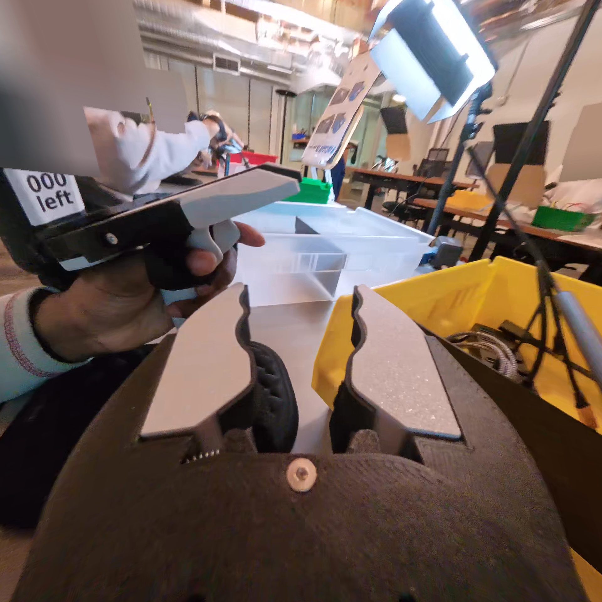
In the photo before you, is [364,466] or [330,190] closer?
[364,466]

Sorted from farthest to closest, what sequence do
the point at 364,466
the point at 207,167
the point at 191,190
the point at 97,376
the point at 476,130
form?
the point at 207,167 → the point at 476,130 → the point at 97,376 → the point at 191,190 → the point at 364,466

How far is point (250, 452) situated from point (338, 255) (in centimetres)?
29.5

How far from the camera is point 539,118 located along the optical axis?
3.566ft

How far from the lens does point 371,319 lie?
10.0cm

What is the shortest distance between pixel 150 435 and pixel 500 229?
83.48 inches

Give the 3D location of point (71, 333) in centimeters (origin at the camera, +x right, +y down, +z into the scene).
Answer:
(-14.7, 2.1, 16.1)

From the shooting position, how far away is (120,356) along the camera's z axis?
20.8cm

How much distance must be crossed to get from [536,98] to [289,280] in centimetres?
558.7

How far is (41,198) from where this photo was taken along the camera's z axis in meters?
0.145

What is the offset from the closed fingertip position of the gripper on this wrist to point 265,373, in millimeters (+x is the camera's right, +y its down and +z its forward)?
(-29, 70, 69)

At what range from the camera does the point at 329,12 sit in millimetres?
3550

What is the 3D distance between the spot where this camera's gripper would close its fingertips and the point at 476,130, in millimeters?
827

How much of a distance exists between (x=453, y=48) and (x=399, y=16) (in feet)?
0.433

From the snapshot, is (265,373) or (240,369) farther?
(265,373)

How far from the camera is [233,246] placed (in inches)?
7.38

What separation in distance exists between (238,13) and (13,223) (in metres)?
6.762

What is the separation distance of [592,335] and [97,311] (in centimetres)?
30.4

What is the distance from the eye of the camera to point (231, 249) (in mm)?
182

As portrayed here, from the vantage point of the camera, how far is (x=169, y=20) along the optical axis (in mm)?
4304

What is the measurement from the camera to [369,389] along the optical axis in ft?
0.236

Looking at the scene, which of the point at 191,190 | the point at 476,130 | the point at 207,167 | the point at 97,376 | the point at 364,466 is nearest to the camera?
the point at 364,466

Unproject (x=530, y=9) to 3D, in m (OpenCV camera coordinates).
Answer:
(2.578, -3.272, 2.839)

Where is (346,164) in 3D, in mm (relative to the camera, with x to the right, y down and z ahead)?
(812, -2414, 4464)

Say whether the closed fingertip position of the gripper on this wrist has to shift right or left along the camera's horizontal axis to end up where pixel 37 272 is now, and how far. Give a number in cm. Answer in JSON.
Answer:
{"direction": "left", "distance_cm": 16.4}

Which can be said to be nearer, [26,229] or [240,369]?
[240,369]

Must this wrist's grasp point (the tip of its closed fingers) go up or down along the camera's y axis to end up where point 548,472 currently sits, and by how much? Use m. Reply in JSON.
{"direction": "down", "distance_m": 0.109}
